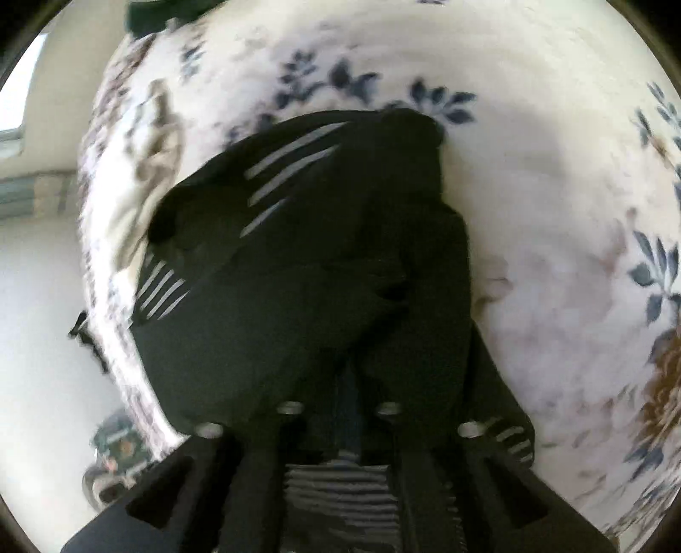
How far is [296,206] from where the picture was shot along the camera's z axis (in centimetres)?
19.0

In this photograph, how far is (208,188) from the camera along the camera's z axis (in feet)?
0.735

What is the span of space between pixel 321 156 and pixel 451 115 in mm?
100

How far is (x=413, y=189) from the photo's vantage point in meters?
0.150

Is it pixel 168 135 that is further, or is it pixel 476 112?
pixel 168 135

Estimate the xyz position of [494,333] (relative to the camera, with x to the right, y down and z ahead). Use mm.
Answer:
(107, 31, 154)

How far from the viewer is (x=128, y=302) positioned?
41.0 centimetres

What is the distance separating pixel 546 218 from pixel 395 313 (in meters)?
0.123

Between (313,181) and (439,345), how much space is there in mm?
143

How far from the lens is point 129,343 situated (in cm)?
45.5

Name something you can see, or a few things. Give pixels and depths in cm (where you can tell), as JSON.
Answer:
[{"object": "pale cloth", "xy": [141, 182], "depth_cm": 24.6}, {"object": "dark striped garment", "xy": [297, 272]}, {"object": "floral blanket", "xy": [531, 191], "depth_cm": 12.7}]

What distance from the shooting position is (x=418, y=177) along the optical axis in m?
0.148

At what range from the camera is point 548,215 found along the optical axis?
4.90 inches

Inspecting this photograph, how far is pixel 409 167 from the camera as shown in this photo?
14.9cm

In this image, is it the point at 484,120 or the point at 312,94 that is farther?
the point at 312,94

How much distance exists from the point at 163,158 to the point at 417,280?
0.337 m

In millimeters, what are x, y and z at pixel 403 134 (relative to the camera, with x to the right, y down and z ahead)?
(42, -99, 144)

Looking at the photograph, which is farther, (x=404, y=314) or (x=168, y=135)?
(x=168, y=135)
